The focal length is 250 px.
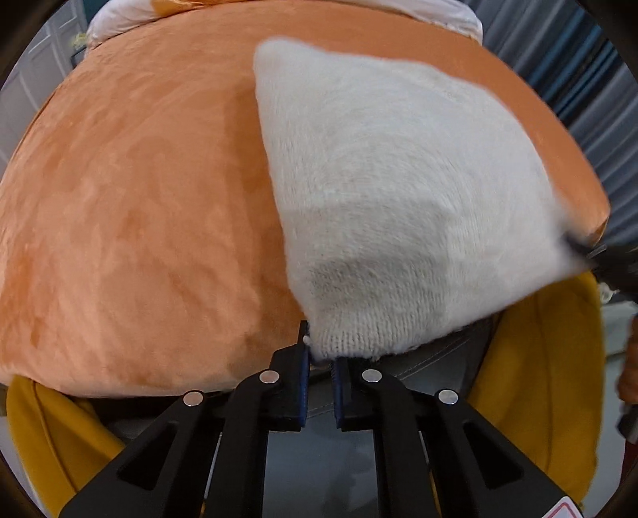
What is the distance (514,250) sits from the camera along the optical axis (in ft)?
0.35

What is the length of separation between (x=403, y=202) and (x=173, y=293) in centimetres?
14.3

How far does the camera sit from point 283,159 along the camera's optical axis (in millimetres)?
122

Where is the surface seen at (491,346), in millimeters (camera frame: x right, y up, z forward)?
(130, -60, 148)

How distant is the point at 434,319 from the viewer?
0.344 ft

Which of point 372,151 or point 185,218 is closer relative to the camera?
point 372,151

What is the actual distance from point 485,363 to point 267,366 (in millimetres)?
153

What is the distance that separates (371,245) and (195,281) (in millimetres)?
109

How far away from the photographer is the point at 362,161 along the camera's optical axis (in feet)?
0.37

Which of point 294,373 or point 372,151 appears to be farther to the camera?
point 372,151

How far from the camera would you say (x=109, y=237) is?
137 mm

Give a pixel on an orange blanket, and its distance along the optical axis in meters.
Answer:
(140,199), 0.150 meters

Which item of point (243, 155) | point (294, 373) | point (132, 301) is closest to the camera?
point (294, 373)

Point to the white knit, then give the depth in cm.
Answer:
[399, 191], 10.8 cm

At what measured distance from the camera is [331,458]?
0.385ft

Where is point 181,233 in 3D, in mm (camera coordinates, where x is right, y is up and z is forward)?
(-94, 23, 148)

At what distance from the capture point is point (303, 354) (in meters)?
0.10

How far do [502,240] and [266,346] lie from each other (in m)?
0.14

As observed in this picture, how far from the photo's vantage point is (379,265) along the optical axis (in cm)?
10.2
